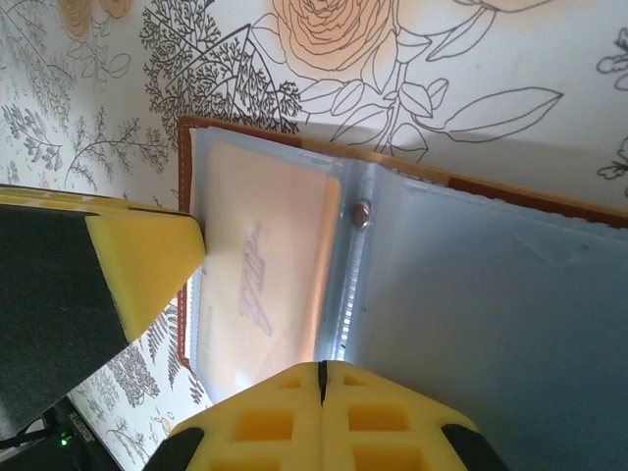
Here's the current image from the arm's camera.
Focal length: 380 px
> How much distance separates the camera from the point at [389, 143]?
0.087 meters
> How much distance separates the camera from the point at [442, 416]?
0.065 meters
> How much distance separates the camera from the point at [59, 243]?
0.090 meters
> How much distance separates the camera from the point at [246, 171]?
0.108 meters
> How much distance separates the camera from the point at [610, 416]?
0.063 meters
> How much distance separates the camera from the point at [57, 250]?
0.090 meters
> From the camera, how far is the point at [82, 91]?
0.185 meters
